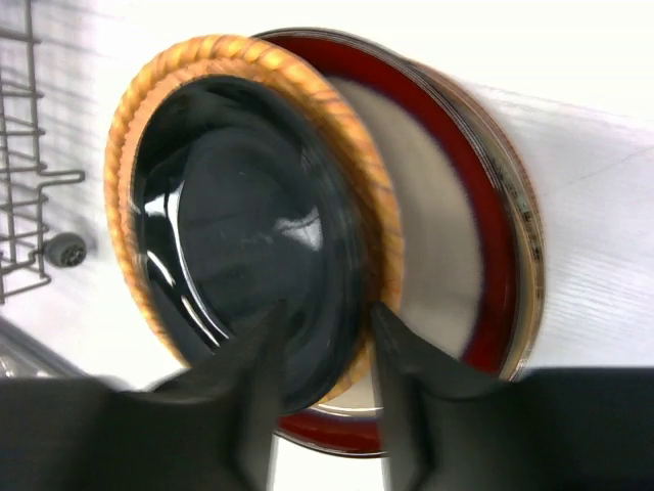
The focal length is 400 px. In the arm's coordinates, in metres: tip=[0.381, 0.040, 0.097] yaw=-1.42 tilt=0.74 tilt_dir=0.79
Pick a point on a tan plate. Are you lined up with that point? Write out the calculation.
Tan plate: at (248, 58)
Spot straight below the gripper: (335, 304)
Offset right in the image ≈ -0.043 m
Offset up in the image ≈ 0.092 m
Image right, in the arm's axes = (cos(yaw), sin(yaw)) = (cos(-1.42), sin(-1.42)) = (0.150, -0.989)
Image up, in the arm's axes = (-sin(yaw), cos(yaw)) = (0.989, 0.150)
Move = offset right × image right + offset up × image up = -0.043 × (0.150, -0.989) + 0.092 × (0.989, 0.150) = (0.085, 0.056) m
New position = tip + move = (0.381, 0.040) + (0.085, 0.056) = (0.466, 0.096) m
Length of the move = √(0.085² + 0.056²) = 0.102 m
Lined up (within 0.02 m)? 0.102 ≥ 0.02, so no
